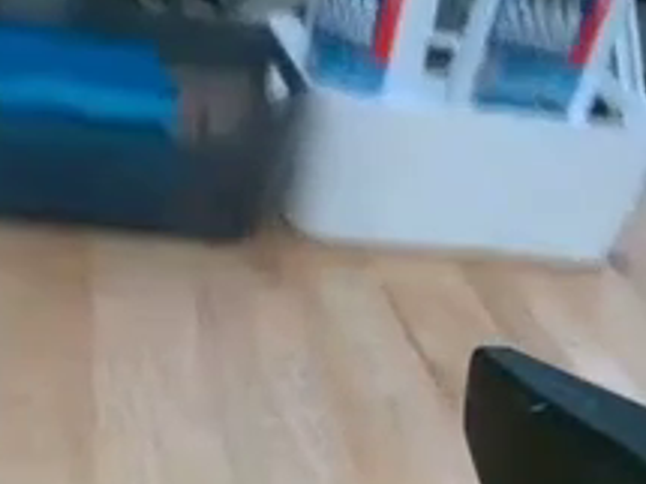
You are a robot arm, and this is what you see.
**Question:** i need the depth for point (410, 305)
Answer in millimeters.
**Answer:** about 478 mm

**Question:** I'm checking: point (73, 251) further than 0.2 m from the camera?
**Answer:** yes

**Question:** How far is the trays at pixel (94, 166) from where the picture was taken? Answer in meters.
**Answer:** about 0.449 m

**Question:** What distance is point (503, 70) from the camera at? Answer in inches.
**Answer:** about 21.4 in

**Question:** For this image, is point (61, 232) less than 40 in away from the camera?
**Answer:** yes

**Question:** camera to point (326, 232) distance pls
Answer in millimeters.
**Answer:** about 517 mm

